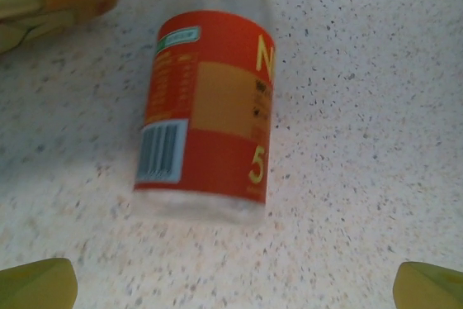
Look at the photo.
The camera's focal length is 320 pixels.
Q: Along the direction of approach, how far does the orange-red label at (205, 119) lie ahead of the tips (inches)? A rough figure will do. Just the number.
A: 2
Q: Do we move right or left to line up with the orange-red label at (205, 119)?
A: left
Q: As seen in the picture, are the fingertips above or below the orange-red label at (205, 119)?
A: below
